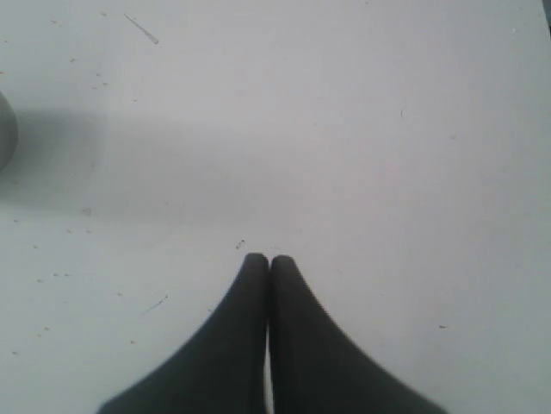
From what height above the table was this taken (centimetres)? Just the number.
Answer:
29
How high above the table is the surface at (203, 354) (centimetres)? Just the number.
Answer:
21
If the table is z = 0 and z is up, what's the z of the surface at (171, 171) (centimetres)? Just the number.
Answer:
0
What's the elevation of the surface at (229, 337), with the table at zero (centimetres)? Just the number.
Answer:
21
